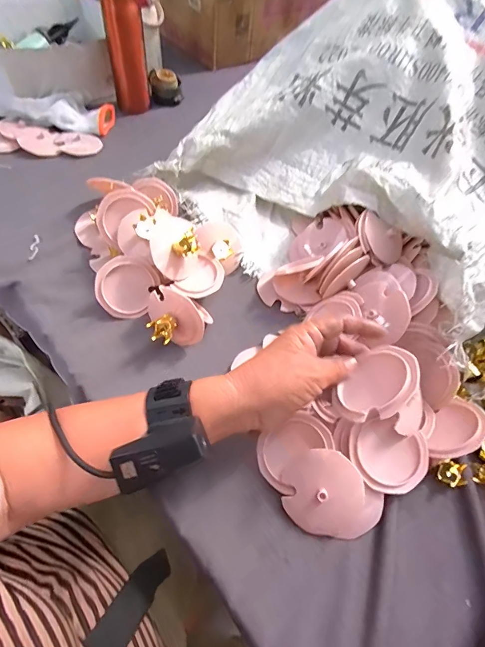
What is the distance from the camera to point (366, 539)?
33.5cm

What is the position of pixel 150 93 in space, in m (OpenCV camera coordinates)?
(-0.196, -0.492, 0.777)

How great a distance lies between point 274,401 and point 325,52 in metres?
0.62

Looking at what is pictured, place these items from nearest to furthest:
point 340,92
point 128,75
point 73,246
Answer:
1. point 73,246
2. point 340,92
3. point 128,75

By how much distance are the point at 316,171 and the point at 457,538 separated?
0.53 metres

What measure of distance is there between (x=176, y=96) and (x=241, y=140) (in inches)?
12.26

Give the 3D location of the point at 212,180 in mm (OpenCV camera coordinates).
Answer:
(-49, -237, 604)

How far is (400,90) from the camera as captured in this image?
22.35 inches

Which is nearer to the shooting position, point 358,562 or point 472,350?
point 358,562

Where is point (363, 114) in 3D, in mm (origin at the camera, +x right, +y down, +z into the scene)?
(195, -336, 584)

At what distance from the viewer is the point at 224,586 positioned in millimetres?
314

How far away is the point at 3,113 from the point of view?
2.216 ft

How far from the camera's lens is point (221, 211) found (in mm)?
581

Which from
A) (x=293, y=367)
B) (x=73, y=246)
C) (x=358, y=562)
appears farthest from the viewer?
(x=73, y=246)

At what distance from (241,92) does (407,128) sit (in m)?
0.28

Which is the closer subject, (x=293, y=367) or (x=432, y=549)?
(x=293, y=367)

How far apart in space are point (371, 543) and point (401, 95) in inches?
24.34

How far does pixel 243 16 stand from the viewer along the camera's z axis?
0.88 meters

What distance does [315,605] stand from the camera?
30.9 centimetres

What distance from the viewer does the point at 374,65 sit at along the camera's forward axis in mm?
572

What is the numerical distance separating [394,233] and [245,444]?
327 millimetres

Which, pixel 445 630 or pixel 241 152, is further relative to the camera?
pixel 241 152

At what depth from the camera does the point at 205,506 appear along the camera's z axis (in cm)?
34.0
